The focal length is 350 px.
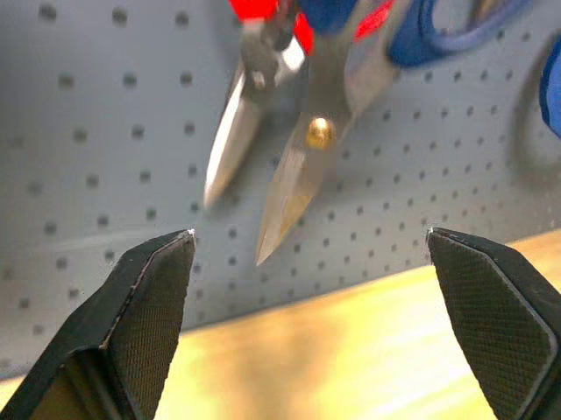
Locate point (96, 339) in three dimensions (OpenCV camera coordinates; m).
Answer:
(-0.031, 0.021, 0.058)

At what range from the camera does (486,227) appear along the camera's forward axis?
12.44 inches

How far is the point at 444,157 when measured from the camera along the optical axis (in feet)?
0.828

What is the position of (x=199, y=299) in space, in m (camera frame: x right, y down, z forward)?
(-0.056, 0.061, 0.243)

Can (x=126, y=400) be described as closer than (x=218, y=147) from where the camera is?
Yes

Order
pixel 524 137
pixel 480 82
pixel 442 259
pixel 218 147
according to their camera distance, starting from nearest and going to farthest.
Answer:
1. pixel 442 259
2. pixel 218 147
3. pixel 480 82
4. pixel 524 137

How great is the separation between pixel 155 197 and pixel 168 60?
0.235ft

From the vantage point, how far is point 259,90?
159mm

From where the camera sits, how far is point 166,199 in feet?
0.629

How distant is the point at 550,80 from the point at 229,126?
224 mm

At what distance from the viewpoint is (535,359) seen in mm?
61

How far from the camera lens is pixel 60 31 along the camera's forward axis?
0.459 feet

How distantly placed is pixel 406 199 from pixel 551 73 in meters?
0.127

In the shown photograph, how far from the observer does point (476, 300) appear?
0.079 metres

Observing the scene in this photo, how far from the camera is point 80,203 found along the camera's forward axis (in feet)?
0.585

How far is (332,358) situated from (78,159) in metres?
0.210

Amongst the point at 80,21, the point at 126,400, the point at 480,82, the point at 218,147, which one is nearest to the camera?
the point at 126,400

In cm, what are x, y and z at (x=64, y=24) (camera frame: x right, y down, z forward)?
(-8.8, -7.8, 13.9)

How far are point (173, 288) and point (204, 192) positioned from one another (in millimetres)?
113

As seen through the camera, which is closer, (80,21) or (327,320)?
(80,21)

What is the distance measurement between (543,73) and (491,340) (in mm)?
248

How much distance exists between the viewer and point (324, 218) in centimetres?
24.0
